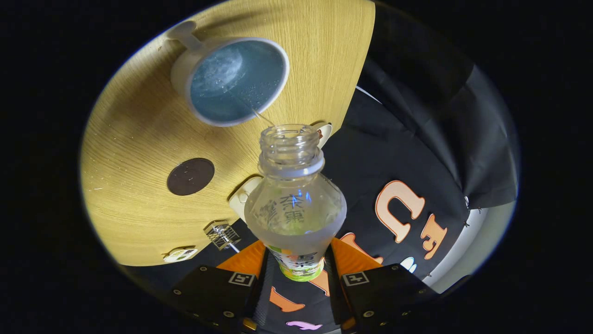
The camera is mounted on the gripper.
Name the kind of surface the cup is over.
A light wood-grain surface.
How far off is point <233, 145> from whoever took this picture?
27.7 cm
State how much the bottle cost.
Can't tell from the photo.
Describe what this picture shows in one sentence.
A gripper with orange and black fingers holds an open clear plastic bottle next to a white-handled cup with a blue interior, with a thin stream of liquid between them.
